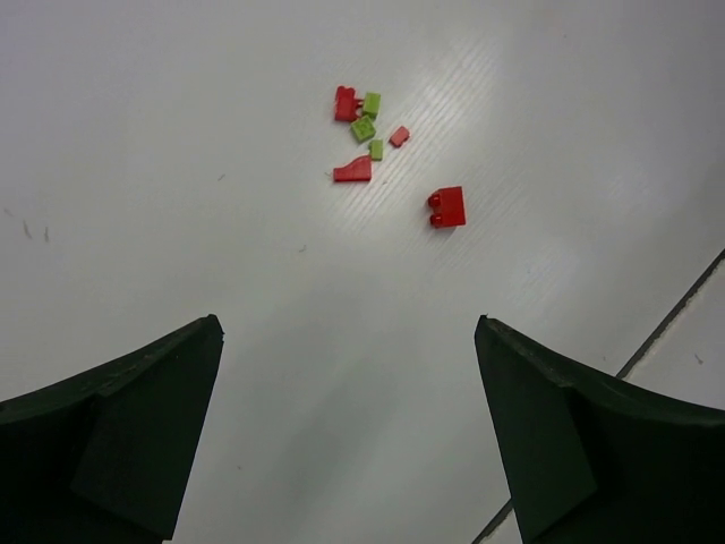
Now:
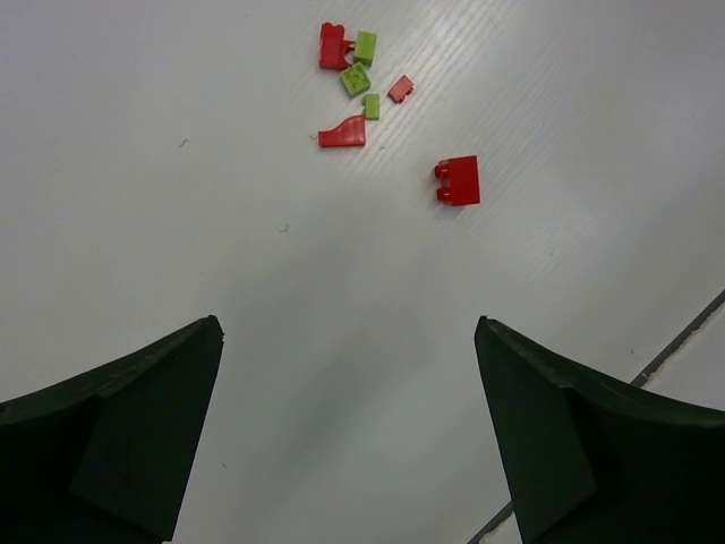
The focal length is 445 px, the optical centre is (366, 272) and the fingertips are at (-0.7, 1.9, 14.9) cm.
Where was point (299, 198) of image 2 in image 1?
[314, 224]
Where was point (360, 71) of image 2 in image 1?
[367, 122]
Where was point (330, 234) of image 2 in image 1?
[339, 254]
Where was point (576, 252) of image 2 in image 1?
[548, 271]
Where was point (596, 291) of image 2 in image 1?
[569, 305]
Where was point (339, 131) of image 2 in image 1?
[350, 168]
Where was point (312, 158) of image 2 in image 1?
[326, 191]
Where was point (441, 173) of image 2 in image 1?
[433, 202]
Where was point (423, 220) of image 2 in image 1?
[419, 242]
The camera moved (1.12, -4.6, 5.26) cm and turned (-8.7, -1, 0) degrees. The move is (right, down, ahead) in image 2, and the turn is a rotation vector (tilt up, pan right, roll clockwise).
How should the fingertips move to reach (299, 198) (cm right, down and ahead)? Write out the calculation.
Match in image 1: (314, 224)
Lens distortion: small
With the camera's turn undone = (314, 224) rotated by (8.7, 1, 0) degrees = (321, 154)
Parallax in y = 154 − 198 = -44 px
Pixels from centre = 154 − 272 = -118 px
Depth = (focal length × move down − pixels from centre × move ahead) / parallax = (445 × (-4.6) − (-118) × 5.26) / (-44) = (-2047 − (-620.68)) / (-44) = -1426.32 / (-44) = 32.4 cm
Right of the camera = (x − centre x) × depth / focal length = (299 − 366) × 32.4 / 445 = -4.9 cm
Down from the camera = (y − centre y) × depth / focal length = (198 − 272) × 32.4 / 445 = -5.4 cm
Offset = (right, down, depth) − fingertips = (-4.9, -5.4, 32.4) − (-0.7, 1.9, 14.9) = (-4.2, -7.3, 17.5) cm
If I closed now, would that point be between the fingertips? no
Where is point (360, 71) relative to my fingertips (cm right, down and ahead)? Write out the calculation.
Match in image 1: (367, 122)
Lens distortion: small
With the camera's turn undone = (367, 122) rotated by (8.7, 1, 0) degrees = (375, 42)
Parallax in y = 42 − 71 = -29 px
Pixels from centre = 42 − 272 = -230 px
Depth = (focal length × move down − pixels from centre × move ahead) / parallax = (445 × (-4.6) − (-230) × 5.26) / (-29) = (-2047 − (-1209.8)) / (-29) = -837.2 / (-29) = 28.9 cm
Right of the camera = (x − centre x) × depth / focal length = (360 − 366) × 28.9 / 445 = -0.4 cm
Down from the camera = (y − centre y) × depth / focal length = (71 − 272) × 28.9 / 445 = -13.1 cm
Offset = (right, down, depth) − fingertips = (-0.4, -13.1, 28.9) − (-0.7, 1.9, 14.9) = (0.3, -15.0, 14.0) cm
If I closed now, would that point be between the fingertips? no
